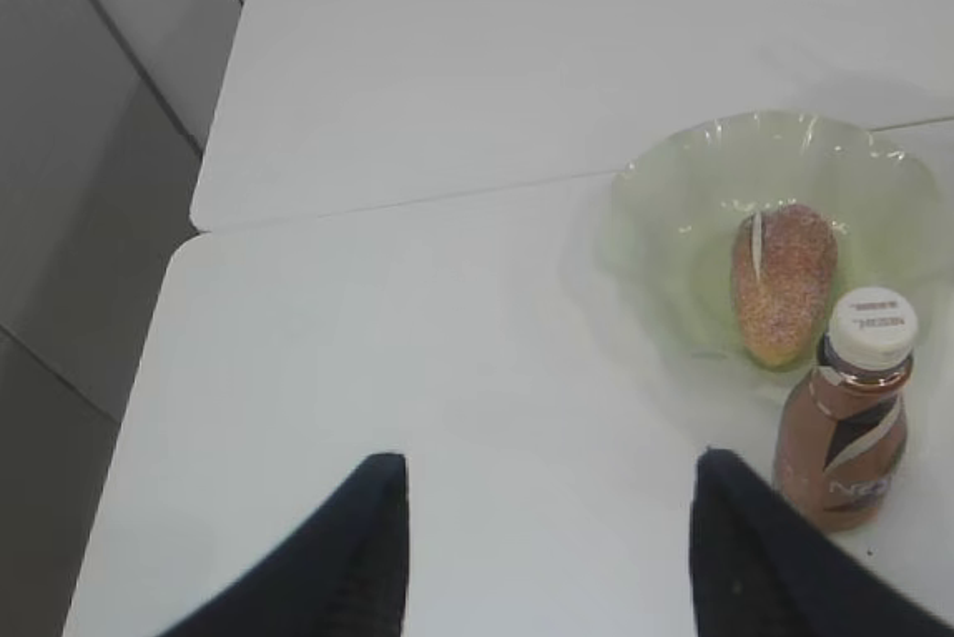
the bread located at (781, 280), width The bread located at (781, 280): about 5.6 centimetres.
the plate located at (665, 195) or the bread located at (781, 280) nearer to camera The bread is closest.
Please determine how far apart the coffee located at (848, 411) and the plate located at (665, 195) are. roughly 24.7 centimetres
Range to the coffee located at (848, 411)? 35.5 centimetres, roughly.
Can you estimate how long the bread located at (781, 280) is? I'd guess 10.3 centimetres.
